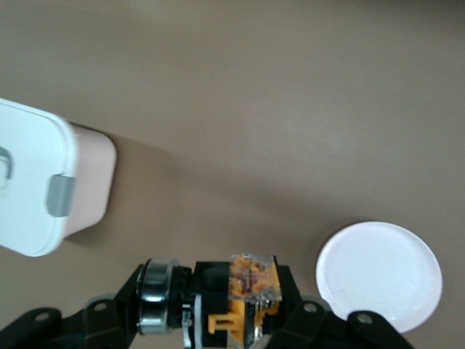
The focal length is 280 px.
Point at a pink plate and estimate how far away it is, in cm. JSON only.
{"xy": [379, 275], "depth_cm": 46.2}
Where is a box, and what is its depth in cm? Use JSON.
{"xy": [33, 192], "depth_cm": 44.5}
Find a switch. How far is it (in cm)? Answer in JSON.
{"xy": [251, 291], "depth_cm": 12.2}
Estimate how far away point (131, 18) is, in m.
0.563
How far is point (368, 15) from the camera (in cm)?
45.4
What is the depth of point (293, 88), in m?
0.488
